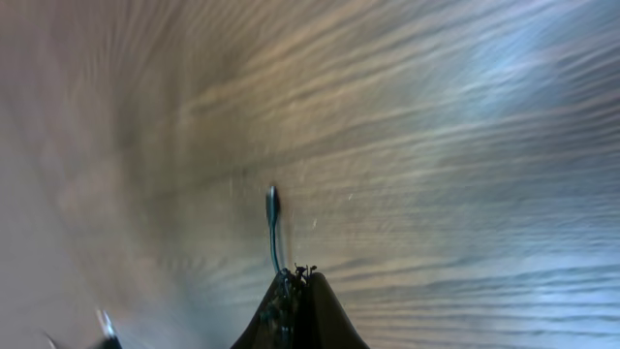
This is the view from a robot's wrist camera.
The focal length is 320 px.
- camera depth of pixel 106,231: 58.6 centimeters.
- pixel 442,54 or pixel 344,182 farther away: Pixel 344,182.
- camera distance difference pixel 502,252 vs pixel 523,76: 2.8 centimeters.
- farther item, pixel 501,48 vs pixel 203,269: Pixel 203,269.
